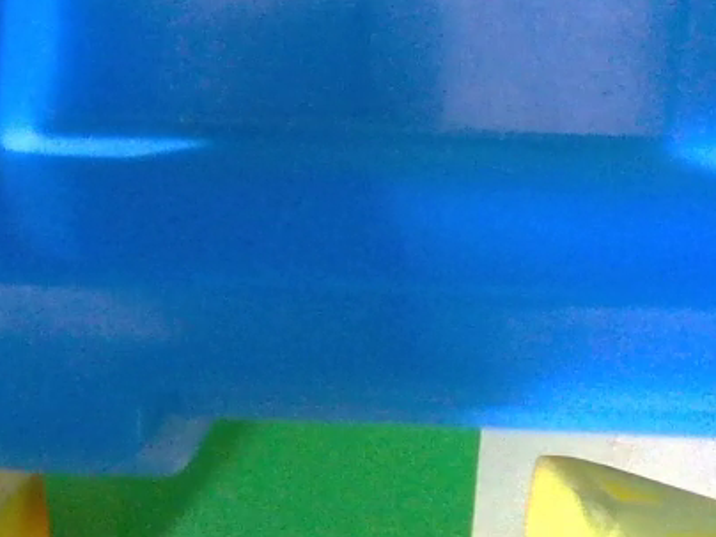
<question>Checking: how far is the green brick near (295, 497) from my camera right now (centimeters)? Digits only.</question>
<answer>8</answer>
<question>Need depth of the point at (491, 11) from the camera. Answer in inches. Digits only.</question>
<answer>4</answer>
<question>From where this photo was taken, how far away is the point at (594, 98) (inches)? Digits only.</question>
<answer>4</answer>
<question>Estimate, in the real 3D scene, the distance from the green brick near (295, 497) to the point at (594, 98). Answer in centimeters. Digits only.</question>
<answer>6</answer>
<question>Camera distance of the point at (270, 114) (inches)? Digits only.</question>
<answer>4</answer>
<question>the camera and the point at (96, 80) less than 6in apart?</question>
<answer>yep</answer>
